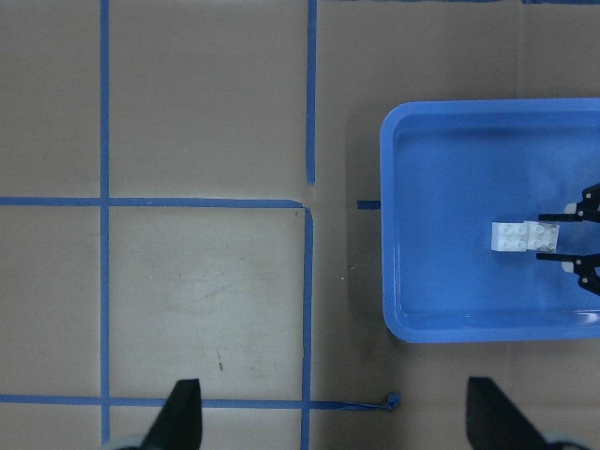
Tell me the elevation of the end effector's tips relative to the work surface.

approximately 14.0 in

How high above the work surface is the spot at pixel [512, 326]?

approximately 1.0 in

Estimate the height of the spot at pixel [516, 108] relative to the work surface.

approximately 1.3 in

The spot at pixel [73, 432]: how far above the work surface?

approximately 0.0 in

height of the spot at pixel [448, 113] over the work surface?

approximately 1.2 in

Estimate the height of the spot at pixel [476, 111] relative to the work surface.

approximately 1.2 in

